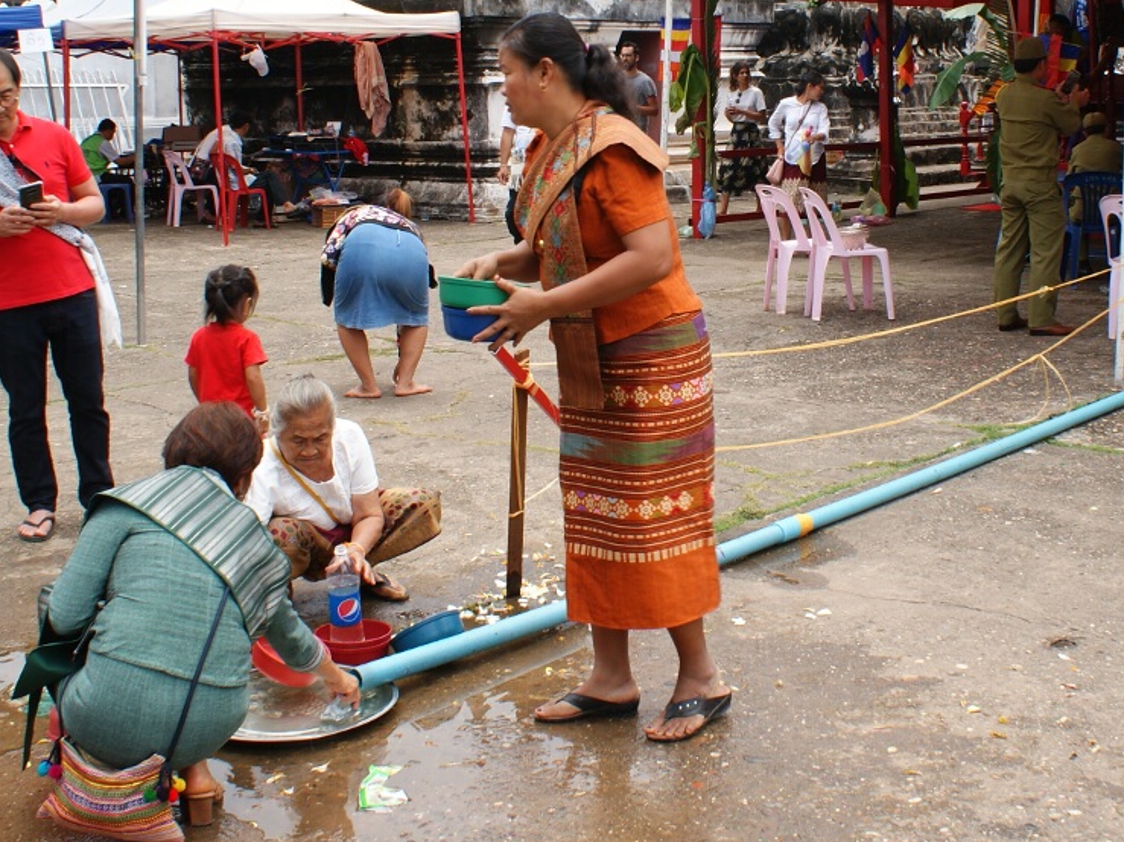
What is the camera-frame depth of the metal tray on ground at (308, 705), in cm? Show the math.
Edges: (249, 692), (396, 702)
Physical size across the view ≈ 34.9 cm
Size in pixels = √((396 − 249)² + (702 − 692)²) = 147 px
Focal length ≈ 1500 px
Depth = focal length × physical size ÷ size in pixels = 1500 × 34.9 ÷ 147 = 356.1 cm
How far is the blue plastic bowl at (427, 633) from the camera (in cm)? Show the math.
Edges: (390, 643), (462, 620)
Physical size across the view ≈ 19.2 cm
Size in pixels = √((462 − 390)² + (643 − 620)²) = 76 px
Depth = focal length × physical size ÷ size in pixels = 1500 × 19.2 ÷ 76 = 378.9 cm
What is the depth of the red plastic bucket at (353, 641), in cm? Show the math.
Edges: (318, 639), (391, 627)
Physical size across the view ≈ 18.9 cm
Size in pixels = √((391 − 318)² + (639 − 627)²) = 74 px
Depth = focal length × physical size ÷ size in pixels = 1500 × 18.9 ÷ 74 = 383.1 cm
